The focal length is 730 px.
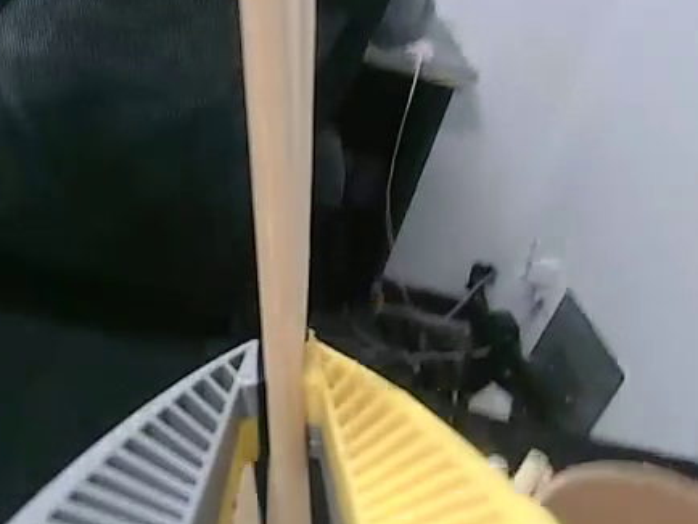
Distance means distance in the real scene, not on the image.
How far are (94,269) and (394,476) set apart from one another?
724mm

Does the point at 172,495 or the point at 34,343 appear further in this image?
the point at 34,343

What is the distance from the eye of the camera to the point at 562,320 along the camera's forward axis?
1.406 metres

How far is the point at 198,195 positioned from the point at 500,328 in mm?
986

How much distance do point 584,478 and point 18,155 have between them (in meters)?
0.642

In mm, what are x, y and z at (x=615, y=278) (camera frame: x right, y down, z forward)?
(450, 28, 1267)

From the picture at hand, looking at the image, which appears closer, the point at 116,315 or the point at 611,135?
the point at 116,315

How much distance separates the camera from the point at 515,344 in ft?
5.066

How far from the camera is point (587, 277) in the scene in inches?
52.92

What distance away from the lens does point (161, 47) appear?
63.9cm

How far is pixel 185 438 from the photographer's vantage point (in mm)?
101

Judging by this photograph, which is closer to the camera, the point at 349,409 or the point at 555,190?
the point at 349,409

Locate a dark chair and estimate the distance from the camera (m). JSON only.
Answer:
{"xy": [110, 124], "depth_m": 0.672}

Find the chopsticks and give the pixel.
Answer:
(275, 140)

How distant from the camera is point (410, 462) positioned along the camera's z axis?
98 millimetres

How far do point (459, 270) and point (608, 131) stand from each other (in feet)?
1.684

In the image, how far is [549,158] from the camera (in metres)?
1.582

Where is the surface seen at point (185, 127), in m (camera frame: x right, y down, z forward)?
(-0.155, -0.128, 0.684)

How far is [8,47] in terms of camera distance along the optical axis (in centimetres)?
63.0
